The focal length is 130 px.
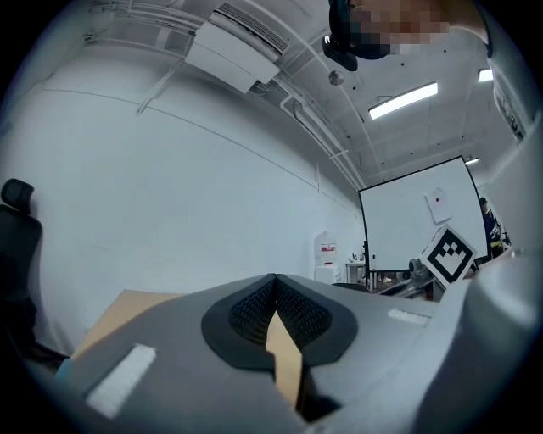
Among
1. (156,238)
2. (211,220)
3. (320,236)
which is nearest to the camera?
(156,238)

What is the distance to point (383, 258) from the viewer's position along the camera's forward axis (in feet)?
3.04

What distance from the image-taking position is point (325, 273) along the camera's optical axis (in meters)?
1.44

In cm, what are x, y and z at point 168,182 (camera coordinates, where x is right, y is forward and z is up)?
(-70.0, 71.2, 21.8)

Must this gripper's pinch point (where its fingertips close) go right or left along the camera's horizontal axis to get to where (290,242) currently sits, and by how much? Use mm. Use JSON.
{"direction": "right", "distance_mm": 194}

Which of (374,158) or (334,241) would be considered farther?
(374,158)

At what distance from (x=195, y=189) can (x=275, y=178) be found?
86.1 centimetres

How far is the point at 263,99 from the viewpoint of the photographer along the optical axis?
60.53 inches

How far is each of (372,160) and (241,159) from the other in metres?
4.04

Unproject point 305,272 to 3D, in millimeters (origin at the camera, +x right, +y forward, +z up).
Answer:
(400, 1468, -709)

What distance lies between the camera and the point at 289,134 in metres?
1.87

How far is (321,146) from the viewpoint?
181.7 centimetres

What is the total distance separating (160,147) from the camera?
68.6cm

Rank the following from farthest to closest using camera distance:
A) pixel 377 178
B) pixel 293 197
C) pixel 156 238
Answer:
pixel 377 178 > pixel 293 197 > pixel 156 238

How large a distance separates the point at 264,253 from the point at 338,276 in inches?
41.86

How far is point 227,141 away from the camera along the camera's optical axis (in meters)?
1.08

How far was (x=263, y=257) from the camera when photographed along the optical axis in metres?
1.12

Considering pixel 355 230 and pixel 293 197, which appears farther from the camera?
pixel 355 230

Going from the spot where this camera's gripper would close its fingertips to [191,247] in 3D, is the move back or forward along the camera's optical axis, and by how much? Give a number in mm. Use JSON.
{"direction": "forward", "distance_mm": 642}

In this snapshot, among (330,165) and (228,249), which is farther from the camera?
(330,165)

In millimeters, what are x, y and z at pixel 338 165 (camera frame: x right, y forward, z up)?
(1285, 2226, 954)

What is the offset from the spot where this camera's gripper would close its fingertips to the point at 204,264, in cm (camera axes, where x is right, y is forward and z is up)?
(-47.1, 67.9, -28.5)

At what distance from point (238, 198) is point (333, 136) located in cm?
164.6

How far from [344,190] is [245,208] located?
3.07 meters

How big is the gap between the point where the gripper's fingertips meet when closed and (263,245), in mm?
1062

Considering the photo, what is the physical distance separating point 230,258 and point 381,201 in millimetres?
1474

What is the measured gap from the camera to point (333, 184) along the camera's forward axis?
8.737 ft
